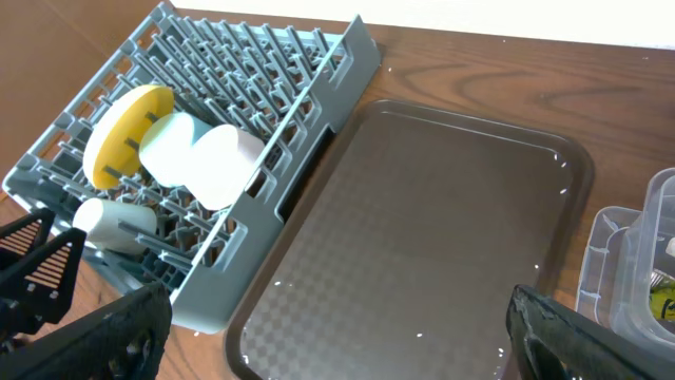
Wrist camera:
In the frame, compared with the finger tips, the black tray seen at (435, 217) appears higher.
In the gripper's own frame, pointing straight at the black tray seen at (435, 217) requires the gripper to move down.
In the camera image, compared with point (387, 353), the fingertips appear higher.
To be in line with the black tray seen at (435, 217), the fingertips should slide 4.6 in to the right.
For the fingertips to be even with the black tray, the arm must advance 11.1 in.
